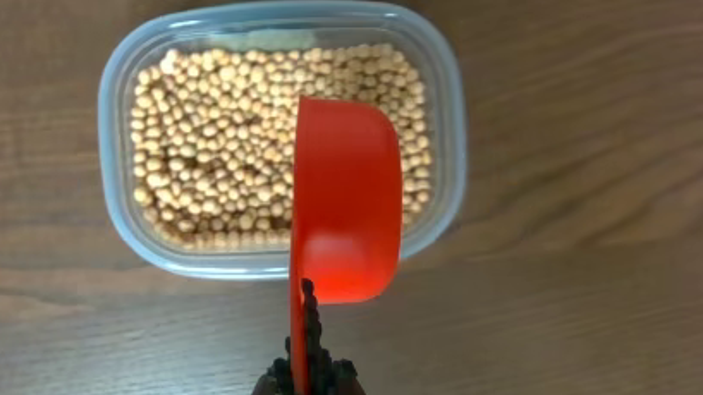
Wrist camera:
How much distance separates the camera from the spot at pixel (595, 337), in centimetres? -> Approximately 34.5 cm.
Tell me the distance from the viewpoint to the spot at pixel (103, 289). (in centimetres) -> Approximately 30.0 cm.
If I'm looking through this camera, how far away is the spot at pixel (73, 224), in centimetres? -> Approximately 29.7 cm.
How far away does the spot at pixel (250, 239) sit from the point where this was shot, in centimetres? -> Approximately 26.1 cm.
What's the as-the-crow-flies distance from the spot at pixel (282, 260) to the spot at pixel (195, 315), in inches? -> Approximately 3.5 in.
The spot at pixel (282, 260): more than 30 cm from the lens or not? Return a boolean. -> False
